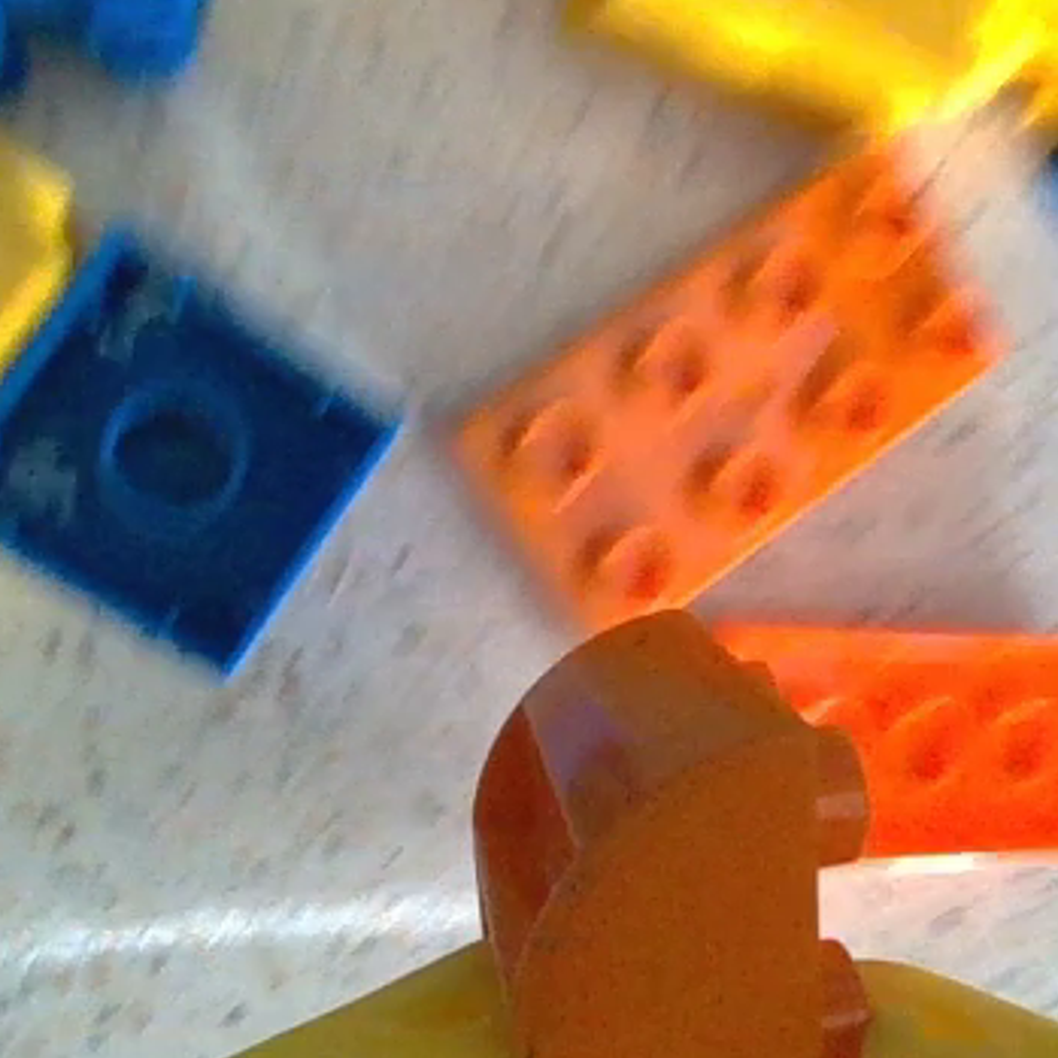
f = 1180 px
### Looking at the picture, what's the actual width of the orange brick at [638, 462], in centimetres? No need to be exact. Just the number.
3

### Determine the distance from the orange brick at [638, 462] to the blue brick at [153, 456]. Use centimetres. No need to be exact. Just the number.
5

